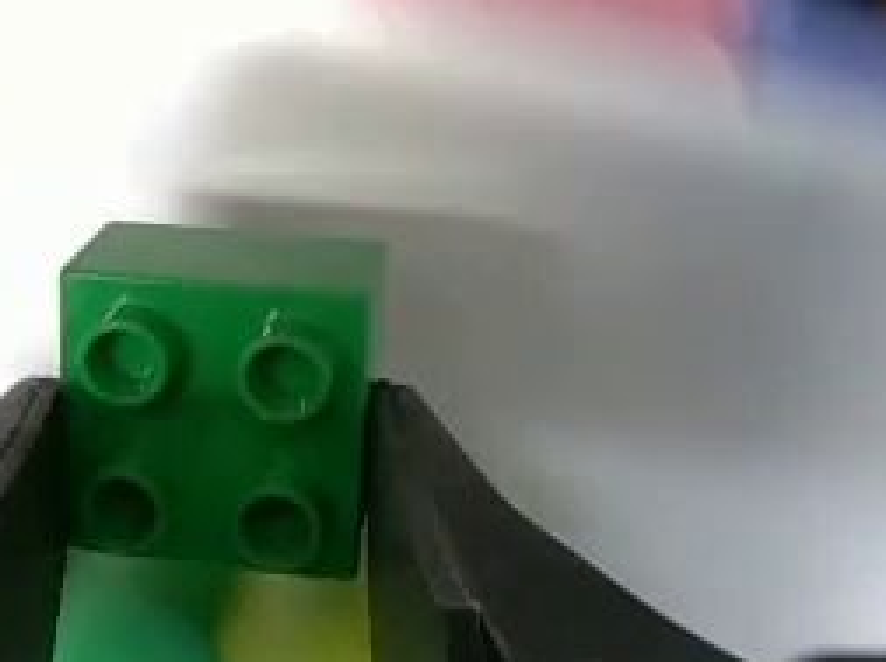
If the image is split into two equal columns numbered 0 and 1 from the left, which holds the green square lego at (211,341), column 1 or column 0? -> column 0
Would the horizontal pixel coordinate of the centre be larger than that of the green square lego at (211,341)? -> yes
